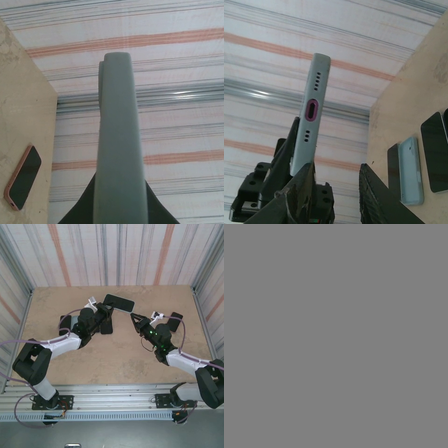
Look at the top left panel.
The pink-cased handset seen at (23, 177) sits 439 millimetres from the camera.
